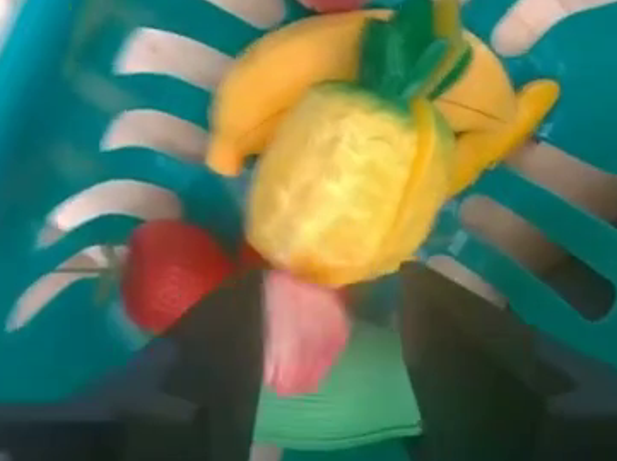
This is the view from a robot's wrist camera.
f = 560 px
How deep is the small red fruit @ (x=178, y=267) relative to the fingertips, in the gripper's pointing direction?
60 millimeters
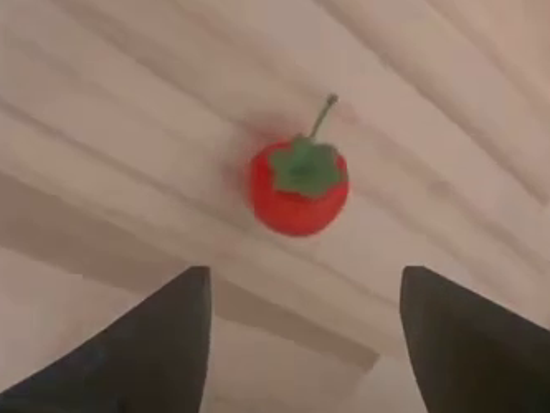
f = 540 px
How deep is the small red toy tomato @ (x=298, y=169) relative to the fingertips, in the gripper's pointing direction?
90 millimeters
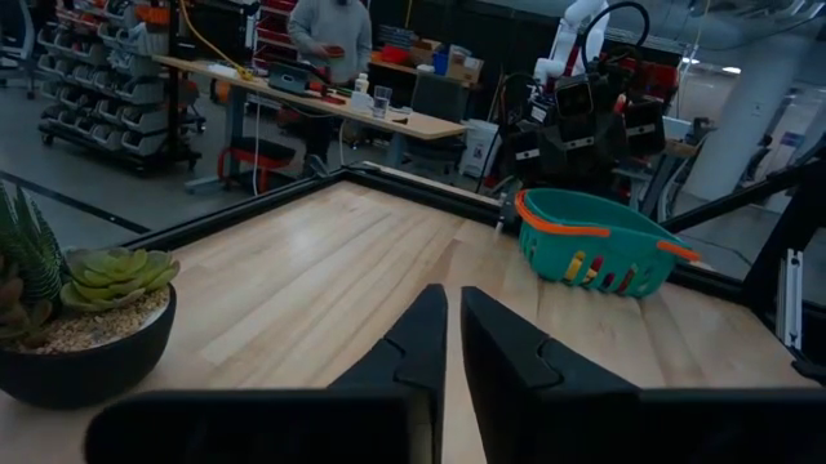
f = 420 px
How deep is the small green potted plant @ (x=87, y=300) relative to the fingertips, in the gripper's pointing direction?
116 millimeters
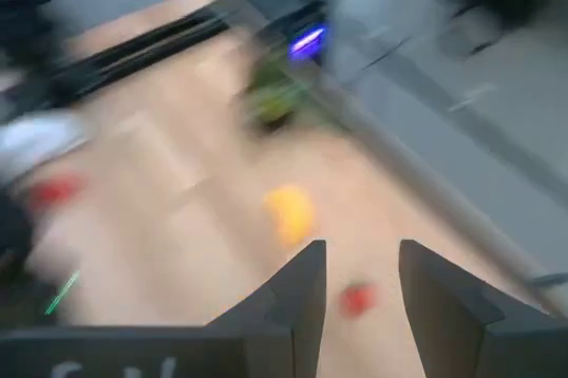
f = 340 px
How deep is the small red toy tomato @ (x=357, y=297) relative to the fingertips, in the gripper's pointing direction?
305 millimeters
